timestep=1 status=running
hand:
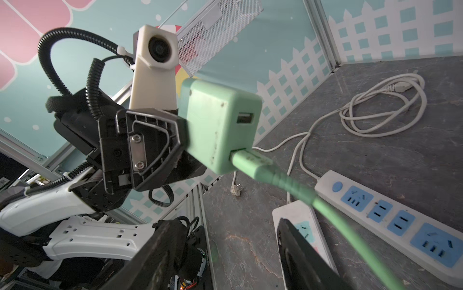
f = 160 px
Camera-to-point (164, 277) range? About 3 in.
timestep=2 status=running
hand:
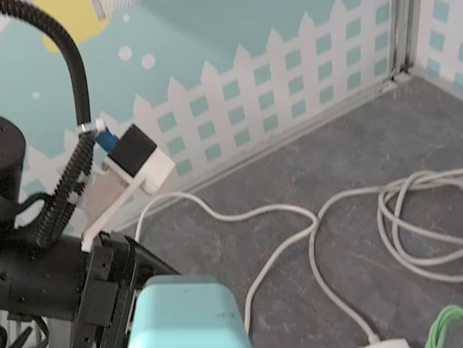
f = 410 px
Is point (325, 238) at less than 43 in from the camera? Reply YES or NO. YES.
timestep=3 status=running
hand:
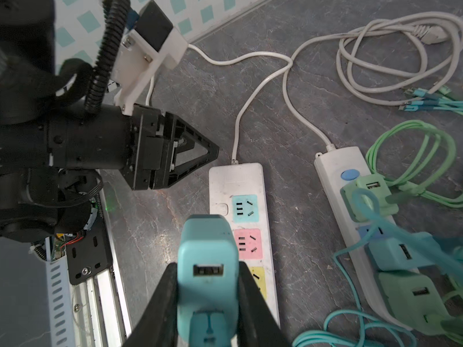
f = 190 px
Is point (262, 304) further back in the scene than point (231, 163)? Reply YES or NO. NO.
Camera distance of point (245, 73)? About 15 in.
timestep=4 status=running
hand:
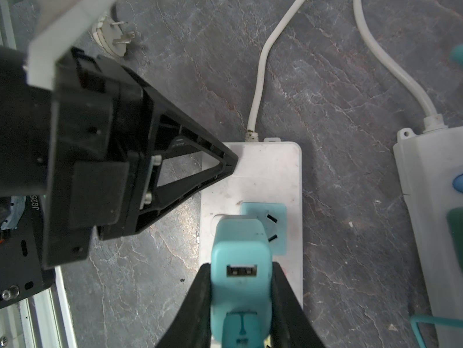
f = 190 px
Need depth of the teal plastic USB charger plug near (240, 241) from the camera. About 3 in.
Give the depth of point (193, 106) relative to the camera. About 8 in.
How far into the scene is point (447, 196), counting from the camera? About 5 in.
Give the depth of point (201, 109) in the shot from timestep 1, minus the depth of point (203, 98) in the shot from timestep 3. -11 in.
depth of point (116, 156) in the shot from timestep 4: About 3 in.
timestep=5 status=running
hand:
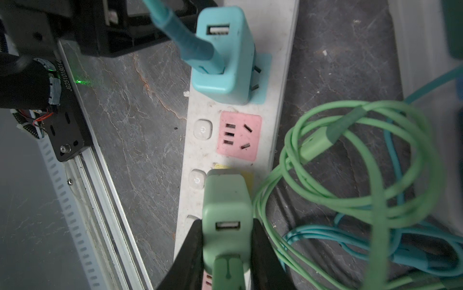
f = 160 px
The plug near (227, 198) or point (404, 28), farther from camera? Point (404, 28).
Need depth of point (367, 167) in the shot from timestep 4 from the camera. About 6 in.
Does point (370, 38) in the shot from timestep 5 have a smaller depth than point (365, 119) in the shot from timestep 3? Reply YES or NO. YES.
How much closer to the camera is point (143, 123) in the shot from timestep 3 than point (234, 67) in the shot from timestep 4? 2 in.
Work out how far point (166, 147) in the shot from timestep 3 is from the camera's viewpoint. About 7 in.
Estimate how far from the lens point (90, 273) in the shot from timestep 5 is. About 10 in.
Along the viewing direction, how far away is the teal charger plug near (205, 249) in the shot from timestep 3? About 3 in.
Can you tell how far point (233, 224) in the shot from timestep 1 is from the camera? About 17 in.
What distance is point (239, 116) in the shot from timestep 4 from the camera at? About 7 in.
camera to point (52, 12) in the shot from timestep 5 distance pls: About 3 in.
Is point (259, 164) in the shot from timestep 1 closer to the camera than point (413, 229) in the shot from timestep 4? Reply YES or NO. YES.
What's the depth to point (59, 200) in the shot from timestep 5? About 10 in.
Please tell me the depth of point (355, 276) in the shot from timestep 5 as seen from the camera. About 6 in.
